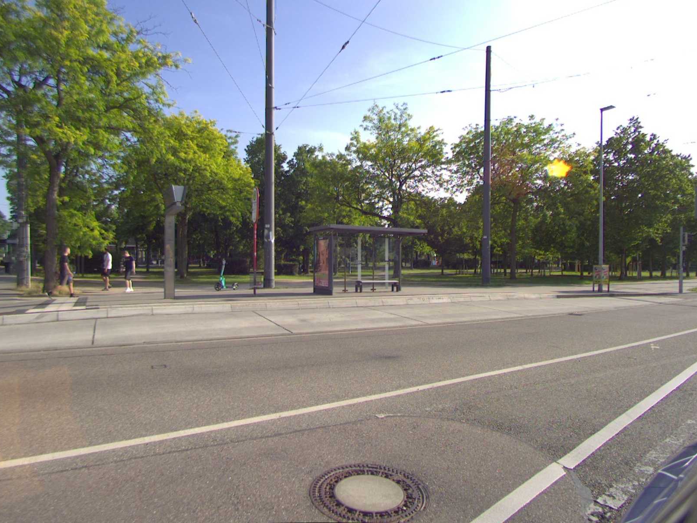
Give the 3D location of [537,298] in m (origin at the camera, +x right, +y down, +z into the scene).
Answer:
(7.33, 1.37, 17.29)

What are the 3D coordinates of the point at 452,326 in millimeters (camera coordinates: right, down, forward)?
(2419, 1471, 10315)

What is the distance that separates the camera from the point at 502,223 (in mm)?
35754

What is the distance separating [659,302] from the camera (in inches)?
694

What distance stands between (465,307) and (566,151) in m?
21.7

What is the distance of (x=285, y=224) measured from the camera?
44.9 metres

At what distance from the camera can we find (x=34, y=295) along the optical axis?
15.4 metres

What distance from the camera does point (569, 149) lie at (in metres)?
29.9

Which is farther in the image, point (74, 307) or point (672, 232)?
point (672, 232)

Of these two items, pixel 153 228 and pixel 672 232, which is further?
pixel 153 228

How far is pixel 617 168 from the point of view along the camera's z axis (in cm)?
3433

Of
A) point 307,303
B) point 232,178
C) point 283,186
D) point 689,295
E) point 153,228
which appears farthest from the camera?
point 283,186

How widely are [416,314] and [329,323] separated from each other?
9.73 feet

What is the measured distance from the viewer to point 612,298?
18260mm

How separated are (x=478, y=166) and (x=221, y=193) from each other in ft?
60.7

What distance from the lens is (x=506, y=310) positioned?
44.4 ft

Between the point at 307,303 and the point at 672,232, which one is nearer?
the point at 307,303

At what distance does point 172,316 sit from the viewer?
10254mm

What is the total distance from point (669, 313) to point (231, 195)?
83.3 ft

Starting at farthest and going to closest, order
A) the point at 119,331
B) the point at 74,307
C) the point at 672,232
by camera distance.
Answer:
the point at 672,232 → the point at 74,307 → the point at 119,331

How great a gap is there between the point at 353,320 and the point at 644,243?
115 ft

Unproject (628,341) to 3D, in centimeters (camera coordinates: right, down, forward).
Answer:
(537, 147, 865)

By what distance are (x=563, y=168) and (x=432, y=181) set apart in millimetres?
8481
